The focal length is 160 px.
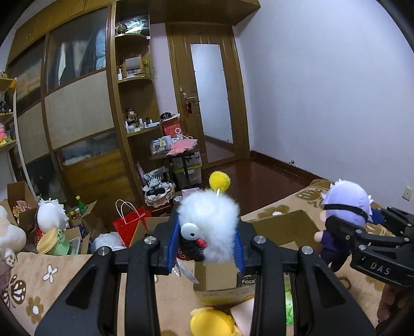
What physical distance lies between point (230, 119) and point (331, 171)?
1.397m

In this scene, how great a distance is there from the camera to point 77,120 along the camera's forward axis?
902 millimetres

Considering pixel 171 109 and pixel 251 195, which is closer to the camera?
pixel 251 195

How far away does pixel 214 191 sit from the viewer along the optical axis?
0.361ft

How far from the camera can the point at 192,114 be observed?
1.813 m

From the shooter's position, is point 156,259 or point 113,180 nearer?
point 156,259

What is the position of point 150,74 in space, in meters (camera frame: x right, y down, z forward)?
(-0.493, -0.845, 1.192)

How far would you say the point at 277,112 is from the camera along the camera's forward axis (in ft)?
5.176

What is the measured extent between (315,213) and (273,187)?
3.794 ft

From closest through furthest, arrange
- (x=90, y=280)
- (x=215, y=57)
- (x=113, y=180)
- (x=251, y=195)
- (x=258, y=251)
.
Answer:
(x=90, y=280), (x=258, y=251), (x=113, y=180), (x=251, y=195), (x=215, y=57)

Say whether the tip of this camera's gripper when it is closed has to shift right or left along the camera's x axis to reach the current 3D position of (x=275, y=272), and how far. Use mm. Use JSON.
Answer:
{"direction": "right", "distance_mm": 29}

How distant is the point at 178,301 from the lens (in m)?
0.249

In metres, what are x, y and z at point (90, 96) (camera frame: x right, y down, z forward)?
(-0.875, -0.548, 0.889)

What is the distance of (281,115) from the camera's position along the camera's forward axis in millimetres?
1547

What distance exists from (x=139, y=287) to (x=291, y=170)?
184.6cm

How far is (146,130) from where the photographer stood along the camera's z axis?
1.159 meters

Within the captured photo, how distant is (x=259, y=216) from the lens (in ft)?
1.507

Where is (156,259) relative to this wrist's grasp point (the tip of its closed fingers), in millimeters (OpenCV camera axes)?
(-23, 9, -65)

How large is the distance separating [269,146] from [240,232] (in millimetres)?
2006

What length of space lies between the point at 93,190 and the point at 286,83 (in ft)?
7.000

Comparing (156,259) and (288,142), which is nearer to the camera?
(156,259)

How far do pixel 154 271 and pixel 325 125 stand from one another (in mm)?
1518

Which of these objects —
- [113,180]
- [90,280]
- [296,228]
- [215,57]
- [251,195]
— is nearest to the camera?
[90,280]

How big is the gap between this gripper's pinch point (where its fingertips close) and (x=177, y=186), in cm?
147.0

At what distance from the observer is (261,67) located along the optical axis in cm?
153.6

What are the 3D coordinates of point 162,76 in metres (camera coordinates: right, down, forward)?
(-0.485, -1.052, 1.548)

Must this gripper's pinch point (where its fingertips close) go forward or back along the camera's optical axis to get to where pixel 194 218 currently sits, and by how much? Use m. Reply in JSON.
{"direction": "back", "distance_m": 0.039}
